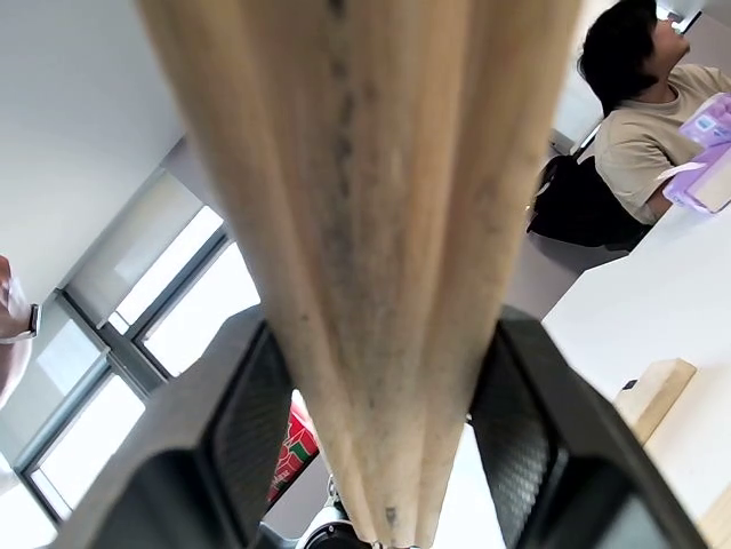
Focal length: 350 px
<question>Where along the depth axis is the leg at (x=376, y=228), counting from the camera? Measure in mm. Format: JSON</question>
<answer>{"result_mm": 58}</answer>
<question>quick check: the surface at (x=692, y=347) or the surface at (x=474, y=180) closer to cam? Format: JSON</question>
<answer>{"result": "surface at (x=474, y=180)"}</answer>
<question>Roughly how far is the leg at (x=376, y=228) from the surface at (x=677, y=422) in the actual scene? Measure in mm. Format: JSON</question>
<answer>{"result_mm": 386}</answer>
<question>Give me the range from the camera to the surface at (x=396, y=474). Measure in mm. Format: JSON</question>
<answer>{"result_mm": 94}</answer>
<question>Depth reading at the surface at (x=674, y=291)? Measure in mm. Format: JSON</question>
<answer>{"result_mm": 473}</answer>
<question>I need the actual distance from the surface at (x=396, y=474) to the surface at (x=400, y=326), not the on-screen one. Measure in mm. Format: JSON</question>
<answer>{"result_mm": 50}</answer>
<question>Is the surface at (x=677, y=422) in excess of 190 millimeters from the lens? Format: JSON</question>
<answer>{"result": true}</answer>
